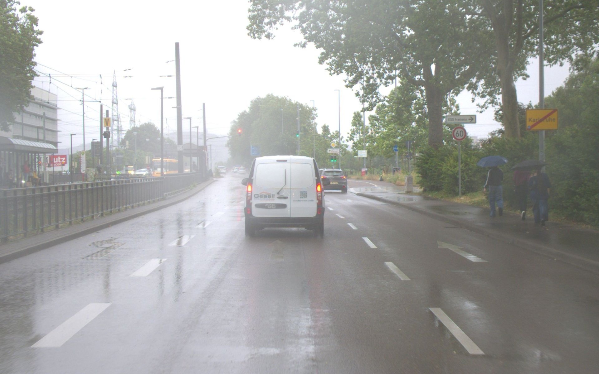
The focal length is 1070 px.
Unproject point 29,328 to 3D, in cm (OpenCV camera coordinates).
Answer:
(-214, 116, 854)

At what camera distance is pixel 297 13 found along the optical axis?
1974 inches

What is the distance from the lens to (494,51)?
128 ft

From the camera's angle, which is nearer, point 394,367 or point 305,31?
point 394,367

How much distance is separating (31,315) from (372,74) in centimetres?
4992

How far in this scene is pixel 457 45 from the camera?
142 ft

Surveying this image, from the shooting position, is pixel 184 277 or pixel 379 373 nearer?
pixel 379 373

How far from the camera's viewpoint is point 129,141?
4431 cm

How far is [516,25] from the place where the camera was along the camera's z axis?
118 feet

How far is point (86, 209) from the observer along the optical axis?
84.9 ft

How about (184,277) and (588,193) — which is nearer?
(184,277)

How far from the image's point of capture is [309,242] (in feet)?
73.5

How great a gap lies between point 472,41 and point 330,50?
9.24m

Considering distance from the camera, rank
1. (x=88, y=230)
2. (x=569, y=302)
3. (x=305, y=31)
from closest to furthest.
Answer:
(x=88, y=230) → (x=569, y=302) → (x=305, y=31)

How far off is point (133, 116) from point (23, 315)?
35332 mm

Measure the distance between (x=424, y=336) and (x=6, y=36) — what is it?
7176cm

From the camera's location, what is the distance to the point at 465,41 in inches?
1601

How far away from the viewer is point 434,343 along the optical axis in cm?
822

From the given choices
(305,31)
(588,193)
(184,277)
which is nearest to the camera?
(184,277)

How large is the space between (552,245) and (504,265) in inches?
446

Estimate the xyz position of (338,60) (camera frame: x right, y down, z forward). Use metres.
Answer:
(2.22, -6.60, 57.92)

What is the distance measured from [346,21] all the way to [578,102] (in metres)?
20.0

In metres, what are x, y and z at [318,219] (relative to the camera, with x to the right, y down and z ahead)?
(0.44, 0.75, 22.32)
